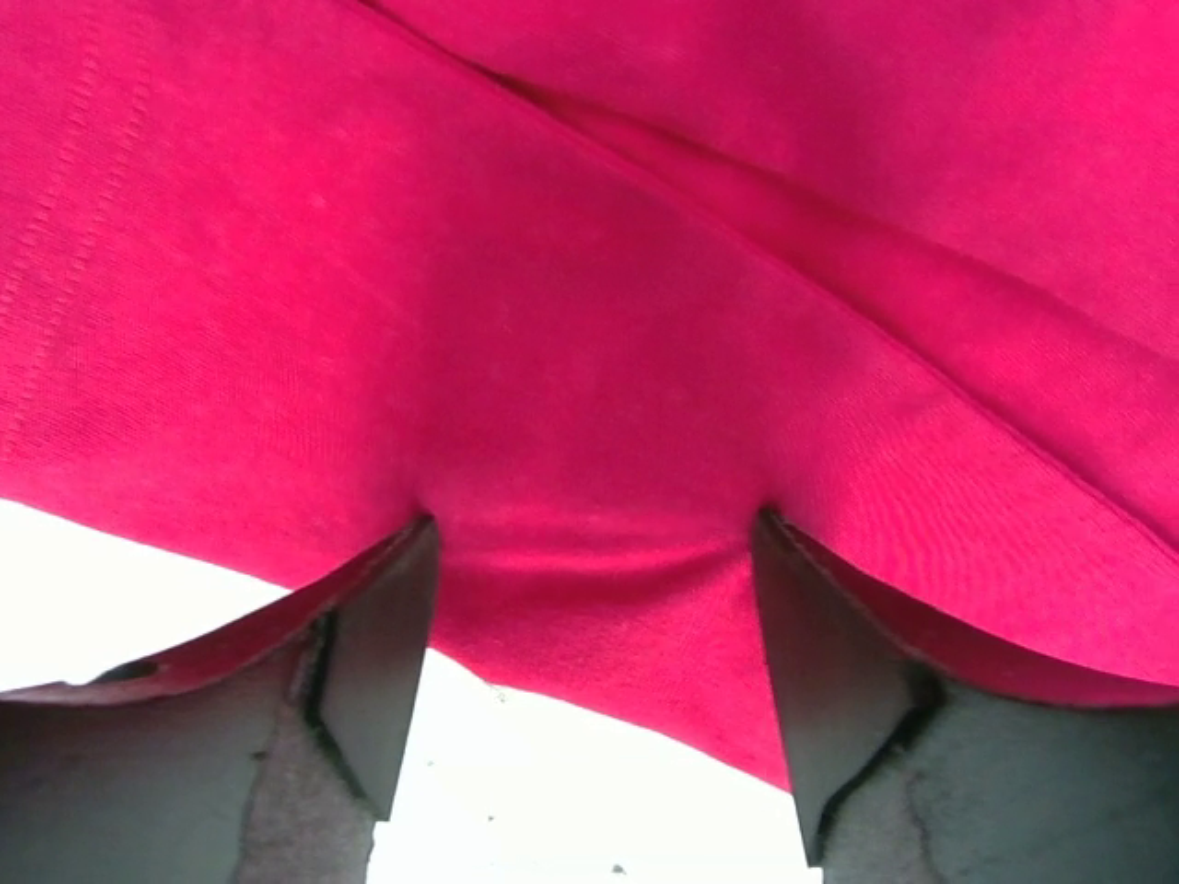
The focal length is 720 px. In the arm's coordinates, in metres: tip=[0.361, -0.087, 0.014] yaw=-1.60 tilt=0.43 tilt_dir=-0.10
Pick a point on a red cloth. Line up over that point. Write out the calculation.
Red cloth: at (579, 280)
Where the gripper would land: (591, 530)
Offset right in the picture ≈ -0.002 m
Offset up in the picture ≈ 0.052 m
Picture right, in the arm's axes = (cos(yaw), sin(yaw)) = (cos(-1.60), sin(-1.60)) = (-0.029, -1.000)
Picture up, in the arm's axes = (-sin(yaw), cos(yaw)) = (1.000, -0.029)
Move = offset right × picture right + offset up × picture up = -0.002 × (-0.029, -1.000) + 0.052 × (1.000, -0.029) = (0.052, 0.000) m
Target = tip + move = (0.361, -0.087) + (0.052, 0.000) = (0.413, -0.087) m
Length of the move = √(0.052² + 0.000²) = 0.052 m
Lined up to begin with (within 0.02 m)? 0.052 ≥ 0.02, so no
